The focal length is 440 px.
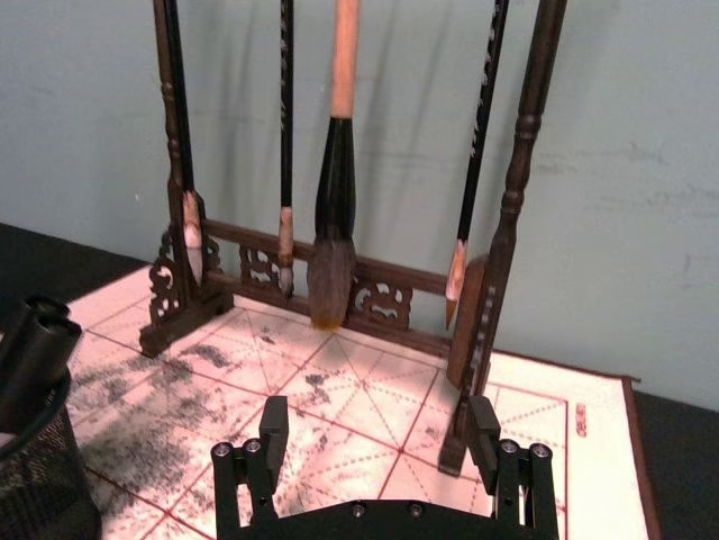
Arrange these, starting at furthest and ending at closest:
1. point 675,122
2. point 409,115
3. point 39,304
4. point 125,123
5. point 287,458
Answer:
point 125,123, point 409,115, point 675,122, point 287,458, point 39,304

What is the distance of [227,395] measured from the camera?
0.322 m

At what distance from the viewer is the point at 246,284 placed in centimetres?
35.4

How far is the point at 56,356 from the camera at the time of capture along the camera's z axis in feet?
0.614

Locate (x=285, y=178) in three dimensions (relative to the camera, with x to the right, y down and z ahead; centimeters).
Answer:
(-4.6, -6.0, 29.0)

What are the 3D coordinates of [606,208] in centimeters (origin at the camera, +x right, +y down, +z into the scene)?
(18.7, -4.6, 33.0)

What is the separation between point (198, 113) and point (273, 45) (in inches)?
4.27

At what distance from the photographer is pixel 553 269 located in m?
0.360

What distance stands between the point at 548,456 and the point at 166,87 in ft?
1.052

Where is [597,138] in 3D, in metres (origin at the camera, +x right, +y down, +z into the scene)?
(0.173, -0.094, 0.316)

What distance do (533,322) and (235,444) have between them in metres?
0.259

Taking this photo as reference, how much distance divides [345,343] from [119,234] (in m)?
0.340

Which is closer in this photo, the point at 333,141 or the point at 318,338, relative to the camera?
the point at 333,141

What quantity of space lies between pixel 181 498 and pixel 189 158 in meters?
0.226

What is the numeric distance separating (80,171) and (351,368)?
424 mm

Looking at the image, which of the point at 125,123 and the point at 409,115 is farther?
the point at 125,123

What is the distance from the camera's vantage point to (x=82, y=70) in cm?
47.8

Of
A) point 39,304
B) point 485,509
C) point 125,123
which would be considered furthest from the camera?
point 125,123

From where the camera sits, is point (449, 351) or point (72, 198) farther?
point (72, 198)

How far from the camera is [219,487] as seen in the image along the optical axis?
0.405 feet

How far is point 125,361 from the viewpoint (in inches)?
13.89

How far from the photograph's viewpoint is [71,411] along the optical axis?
30.0 cm

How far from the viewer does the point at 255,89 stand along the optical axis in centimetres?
40.3
